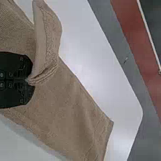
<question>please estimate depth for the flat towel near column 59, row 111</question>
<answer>Roughly 0.35 m</answer>
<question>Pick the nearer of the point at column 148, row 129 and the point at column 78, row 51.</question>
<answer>The point at column 78, row 51</answer>
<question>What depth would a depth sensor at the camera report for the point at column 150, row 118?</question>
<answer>Roughly 2.67 m</answer>
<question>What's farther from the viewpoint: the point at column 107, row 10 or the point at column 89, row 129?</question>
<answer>The point at column 107, row 10</answer>
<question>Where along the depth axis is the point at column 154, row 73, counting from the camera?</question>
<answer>Roughly 2.88 m</answer>
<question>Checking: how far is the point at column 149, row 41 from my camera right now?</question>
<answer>Roughly 2.77 m</answer>
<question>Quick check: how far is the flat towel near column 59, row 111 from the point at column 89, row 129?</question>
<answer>Roughly 0.11 m</answer>
